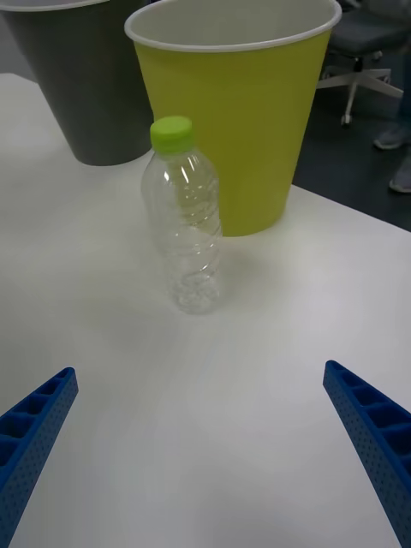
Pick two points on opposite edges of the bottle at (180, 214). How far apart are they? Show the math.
True size ≈ 5.9 cm
Endpoints: (148, 216), (219, 213)
Apparent size = √((219 − 148)² + (216 − 213)²) = 71 px
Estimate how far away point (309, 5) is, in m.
0.352
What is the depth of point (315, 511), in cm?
25.6
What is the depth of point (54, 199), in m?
0.542
